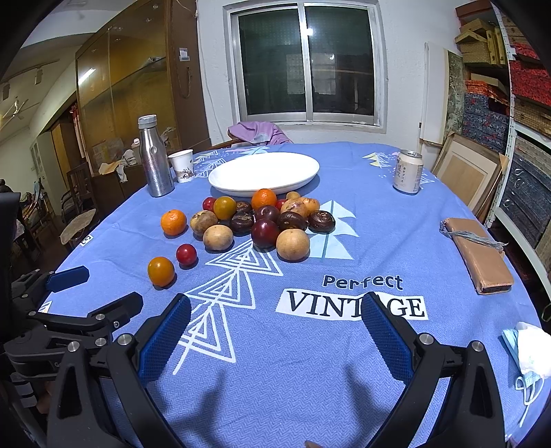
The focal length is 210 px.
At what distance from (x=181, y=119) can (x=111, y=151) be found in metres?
0.957

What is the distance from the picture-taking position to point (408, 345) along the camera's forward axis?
6.1 centimetres

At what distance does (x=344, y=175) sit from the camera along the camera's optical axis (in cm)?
49.5

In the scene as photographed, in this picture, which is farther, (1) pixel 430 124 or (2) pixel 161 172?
(1) pixel 430 124

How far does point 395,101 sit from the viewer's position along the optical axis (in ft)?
3.716

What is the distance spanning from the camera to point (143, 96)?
1.178 meters

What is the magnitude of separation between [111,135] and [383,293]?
89.02 inches

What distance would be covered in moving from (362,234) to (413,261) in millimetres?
90

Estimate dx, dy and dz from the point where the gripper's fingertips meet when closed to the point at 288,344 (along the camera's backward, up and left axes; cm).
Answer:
(-4.8, -6.4, -1.0)

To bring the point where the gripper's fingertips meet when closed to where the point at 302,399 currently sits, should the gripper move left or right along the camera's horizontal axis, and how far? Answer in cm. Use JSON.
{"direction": "right", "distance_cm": 2.0}

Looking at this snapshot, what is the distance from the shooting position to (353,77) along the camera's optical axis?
1198 millimetres

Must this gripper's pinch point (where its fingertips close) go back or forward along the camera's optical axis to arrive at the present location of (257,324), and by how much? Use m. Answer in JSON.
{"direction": "forward", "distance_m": 0.065}

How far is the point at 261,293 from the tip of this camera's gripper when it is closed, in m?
0.107

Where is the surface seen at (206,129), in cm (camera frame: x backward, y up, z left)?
(-148.6, 84.2, 56.0)

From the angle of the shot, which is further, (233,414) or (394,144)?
(394,144)

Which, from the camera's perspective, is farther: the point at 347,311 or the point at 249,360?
the point at 347,311

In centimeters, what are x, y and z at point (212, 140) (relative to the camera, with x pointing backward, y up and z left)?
(-157.9, 77.9, 53.0)

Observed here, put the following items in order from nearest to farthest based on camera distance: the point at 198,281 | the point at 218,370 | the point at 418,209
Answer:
the point at 218,370, the point at 198,281, the point at 418,209

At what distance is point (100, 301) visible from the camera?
21.5 centimetres

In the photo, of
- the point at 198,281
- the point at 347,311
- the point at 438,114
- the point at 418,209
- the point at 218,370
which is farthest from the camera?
the point at 438,114

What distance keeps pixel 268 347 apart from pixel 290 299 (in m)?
0.059

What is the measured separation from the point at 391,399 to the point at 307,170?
0.469m

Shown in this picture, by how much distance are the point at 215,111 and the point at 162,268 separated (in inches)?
62.94

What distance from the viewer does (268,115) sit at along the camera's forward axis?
1.519 m

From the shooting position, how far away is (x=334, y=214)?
35.4 cm

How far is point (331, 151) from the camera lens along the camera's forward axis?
66.1 cm

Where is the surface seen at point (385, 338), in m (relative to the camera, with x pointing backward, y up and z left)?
(-0.078, -0.046, -0.048)
